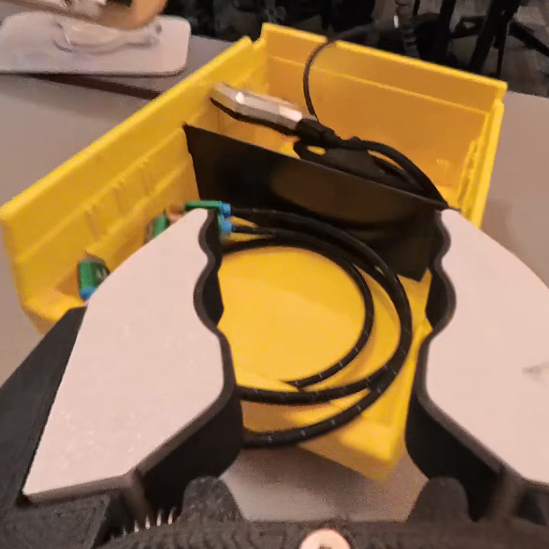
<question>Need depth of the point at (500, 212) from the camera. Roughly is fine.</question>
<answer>around 38 centimetres</answer>
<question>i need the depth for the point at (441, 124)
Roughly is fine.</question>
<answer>around 37 centimetres</answer>
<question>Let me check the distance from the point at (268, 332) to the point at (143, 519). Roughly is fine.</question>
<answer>around 23 centimetres</answer>
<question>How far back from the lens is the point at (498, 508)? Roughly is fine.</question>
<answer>around 6 centimetres</answer>
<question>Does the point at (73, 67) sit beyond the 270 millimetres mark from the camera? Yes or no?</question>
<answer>yes</answer>
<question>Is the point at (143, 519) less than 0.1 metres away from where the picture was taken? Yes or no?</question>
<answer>yes</answer>
